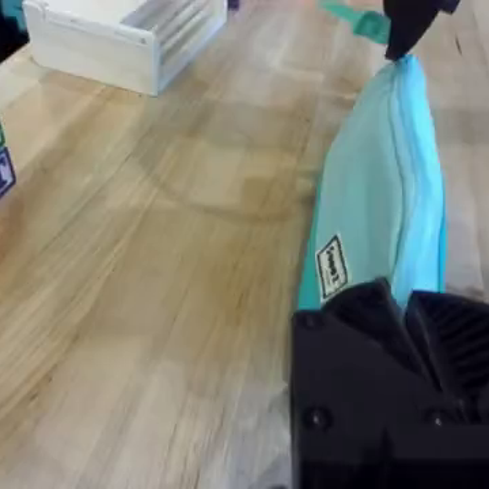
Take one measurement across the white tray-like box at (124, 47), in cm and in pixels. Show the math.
Real span ≈ 15.1 cm
Edge pixels: (31, 47), (203, 47)
Apparent span = 203 − 31 = 172 px
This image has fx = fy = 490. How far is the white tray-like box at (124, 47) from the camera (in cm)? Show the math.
Depth = focal length × real span ÷ apparent span = 490 × 15.1 ÷ 172 = 43.0 cm
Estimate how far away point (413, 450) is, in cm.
8.7
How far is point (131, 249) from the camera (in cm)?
30.3
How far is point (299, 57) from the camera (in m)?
0.513
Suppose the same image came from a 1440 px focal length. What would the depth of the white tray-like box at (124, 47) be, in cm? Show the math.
Depth = focal length × real span ÷ apparent span = 1440 × 15.1 ÷ 172 = 126.4 cm
